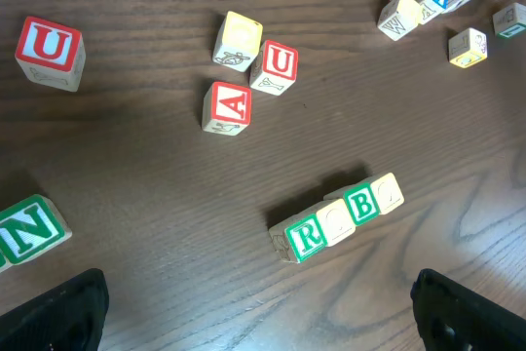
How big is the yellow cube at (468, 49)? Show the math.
Real size ~ 4.3 cm
Edges: (468, 29), (468, 66)
Size in the image = 66 - 29 = 37 px
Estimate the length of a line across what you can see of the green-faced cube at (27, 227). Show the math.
Real size ~ 3.1 cm
Edges: (14, 205), (42, 253)
Size in the image = sqrt((42 - 14)**2 + (253 - 205)**2) = 56 px
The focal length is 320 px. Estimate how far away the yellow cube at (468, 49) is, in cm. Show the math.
Depth = focal length * real size / size in the image = 320 * 4.3 / 37 = 37.2 cm
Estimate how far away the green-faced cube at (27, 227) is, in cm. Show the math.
Depth = focal length * real size / size in the image = 320 * 3.1 / 56 = 17.7 cm
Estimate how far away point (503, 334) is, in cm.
6.2
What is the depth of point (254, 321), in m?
0.24
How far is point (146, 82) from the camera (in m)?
0.24
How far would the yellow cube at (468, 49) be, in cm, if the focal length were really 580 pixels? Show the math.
Depth = focal length * real size / size in the image = 580 * 4.3 / 37 = 67.4 cm
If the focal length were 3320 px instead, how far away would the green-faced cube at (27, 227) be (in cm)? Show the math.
Depth = focal length * real size / size in the image = 3320 * 3.1 / 56 = 183.8 cm
